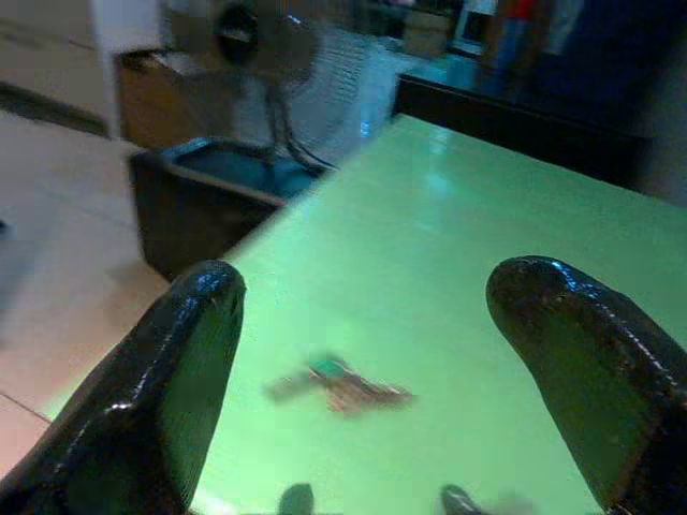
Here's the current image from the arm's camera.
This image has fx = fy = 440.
How distant is the surface at x=474, y=105 from the surface at x=12, y=400?
a: 103 centimetres
b: 852 centimetres
c: 209 centimetres
d: 422 centimetres
a
Estimate the camera's range to the surface at x=12, y=400.
a: 46 centimetres
b: 75 centimetres
c: 28 centimetres
b
Calculate the distance from the surface at x=122, y=348 to the surface at x=144, y=271.
a: 103 centimetres
b: 61 centimetres
a
Please tell me the depth of the surface at x=371, y=307 as seen from the camera.
a: 51 centimetres
b: 28 centimetres
b
If you measured from the camera, would the surface at x=569, y=386 or the surface at x=530, y=30 be closer?
a: the surface at x=530, y=30
b: the surface at x=569, y=386
b
